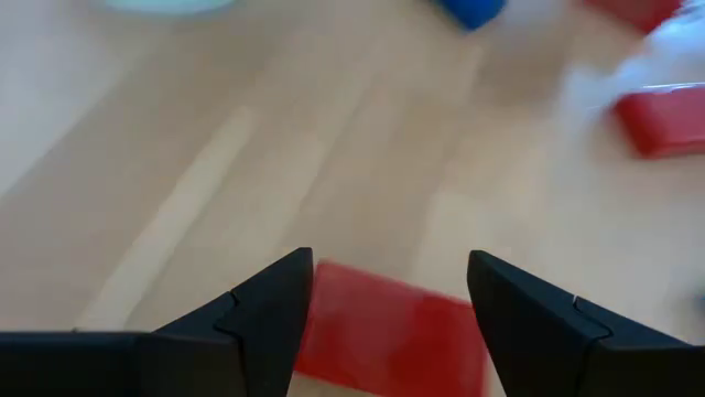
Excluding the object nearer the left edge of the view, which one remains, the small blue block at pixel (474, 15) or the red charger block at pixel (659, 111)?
The red charger block
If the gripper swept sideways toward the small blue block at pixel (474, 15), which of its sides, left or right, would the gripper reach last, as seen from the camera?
Right
